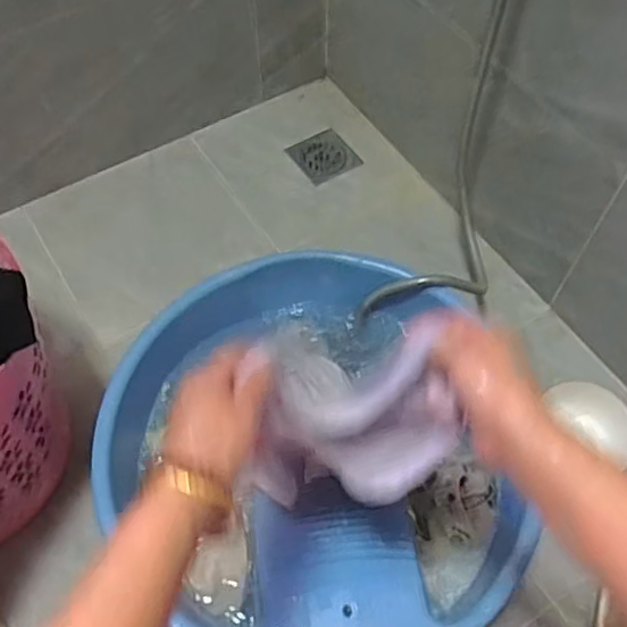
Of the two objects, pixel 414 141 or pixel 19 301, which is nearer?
pixel 19 301

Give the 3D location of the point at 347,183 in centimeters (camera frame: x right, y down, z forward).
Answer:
(5.8, -22.4, 115.6)

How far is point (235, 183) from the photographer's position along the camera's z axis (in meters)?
1.133

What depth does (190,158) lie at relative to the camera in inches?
45.40

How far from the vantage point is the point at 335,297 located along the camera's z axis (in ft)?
3.006

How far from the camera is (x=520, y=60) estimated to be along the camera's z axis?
812 millimetres

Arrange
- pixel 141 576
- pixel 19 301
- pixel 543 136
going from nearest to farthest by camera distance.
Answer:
pixel 141 576 → pixel 19 301 → pixel 543 136

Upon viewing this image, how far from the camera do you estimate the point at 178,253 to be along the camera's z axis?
3.612 ft

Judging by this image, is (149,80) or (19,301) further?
(149,80)

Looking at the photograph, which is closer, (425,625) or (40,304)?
(425,625)

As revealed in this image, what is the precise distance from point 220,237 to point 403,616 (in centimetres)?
66.3

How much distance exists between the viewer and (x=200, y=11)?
106.1 cm

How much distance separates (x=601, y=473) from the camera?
343 mm

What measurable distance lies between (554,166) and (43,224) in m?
0.797

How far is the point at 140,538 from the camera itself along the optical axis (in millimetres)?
319

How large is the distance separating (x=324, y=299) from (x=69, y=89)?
51.8 cm

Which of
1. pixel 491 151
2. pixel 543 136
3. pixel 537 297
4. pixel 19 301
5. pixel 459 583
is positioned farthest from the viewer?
pixel 537 297

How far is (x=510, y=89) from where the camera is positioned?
0.852m

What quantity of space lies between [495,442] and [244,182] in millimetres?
834

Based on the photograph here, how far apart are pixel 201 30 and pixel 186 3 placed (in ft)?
0.167

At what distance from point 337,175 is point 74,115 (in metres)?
0.440

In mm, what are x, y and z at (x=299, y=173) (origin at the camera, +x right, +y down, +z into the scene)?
(-25, -243, 1162)

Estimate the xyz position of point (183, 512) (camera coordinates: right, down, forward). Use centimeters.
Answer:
(-6.5, 10.0, 33.7)
